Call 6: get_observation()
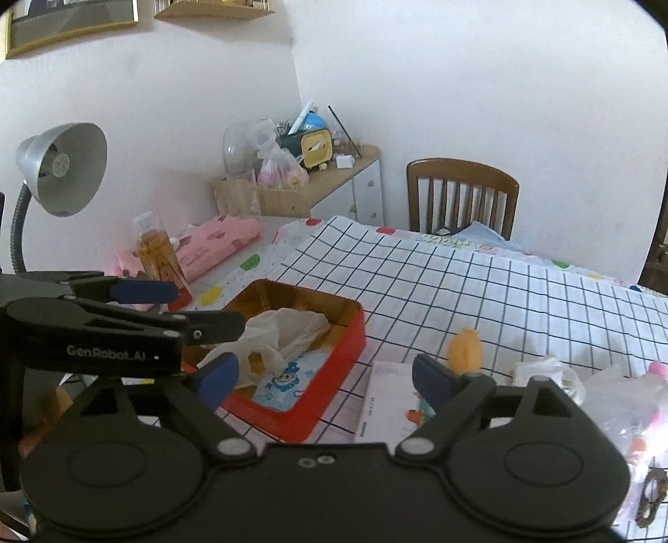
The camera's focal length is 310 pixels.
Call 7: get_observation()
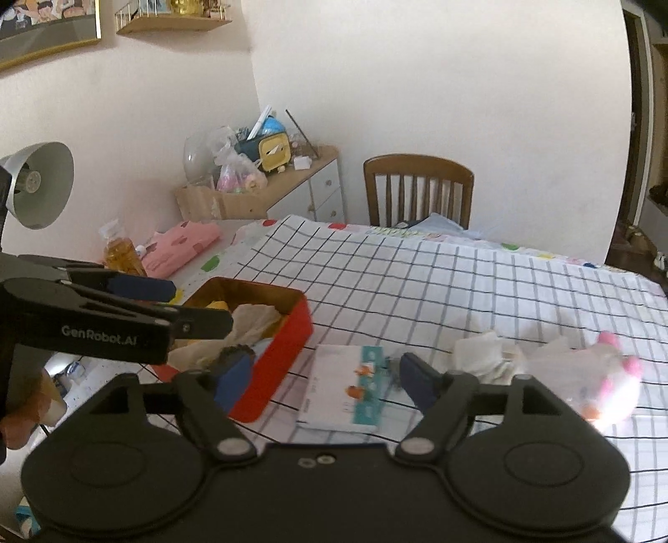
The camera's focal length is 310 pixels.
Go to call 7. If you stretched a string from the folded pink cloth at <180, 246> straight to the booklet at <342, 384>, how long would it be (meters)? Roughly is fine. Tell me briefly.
Roughly 0.59 m.
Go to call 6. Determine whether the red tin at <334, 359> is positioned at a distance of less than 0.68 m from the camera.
Yep
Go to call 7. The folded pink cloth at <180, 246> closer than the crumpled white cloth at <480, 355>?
Nope
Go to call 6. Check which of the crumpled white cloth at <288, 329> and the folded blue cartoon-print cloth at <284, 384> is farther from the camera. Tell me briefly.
Farther: the crumpled white cloth
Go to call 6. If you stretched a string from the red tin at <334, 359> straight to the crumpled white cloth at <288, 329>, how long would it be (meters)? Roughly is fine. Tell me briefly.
Just about 0.10 m.
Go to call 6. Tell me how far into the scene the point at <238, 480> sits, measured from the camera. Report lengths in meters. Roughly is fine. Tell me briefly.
The camera is 0.05 m from the point at <238, 480>.
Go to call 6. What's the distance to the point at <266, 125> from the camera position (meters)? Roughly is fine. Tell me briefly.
Roughly 0.89 m from the viewpoint.
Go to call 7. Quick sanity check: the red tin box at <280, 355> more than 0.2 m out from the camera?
Yep
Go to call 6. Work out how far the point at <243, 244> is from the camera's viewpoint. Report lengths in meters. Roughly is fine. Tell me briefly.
Roughly 0.70 m.
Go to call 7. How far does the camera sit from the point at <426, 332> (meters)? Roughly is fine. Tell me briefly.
Roughly 0.42 m.
